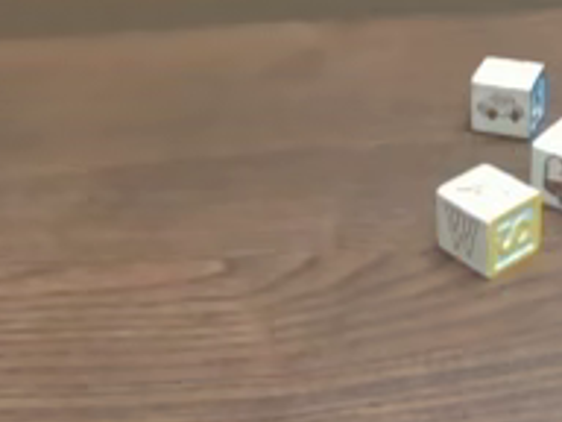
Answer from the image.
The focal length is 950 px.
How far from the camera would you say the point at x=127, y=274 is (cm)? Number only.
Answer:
42
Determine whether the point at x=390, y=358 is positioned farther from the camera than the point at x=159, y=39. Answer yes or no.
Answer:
no
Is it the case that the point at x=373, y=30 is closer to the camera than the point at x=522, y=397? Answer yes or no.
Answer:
no
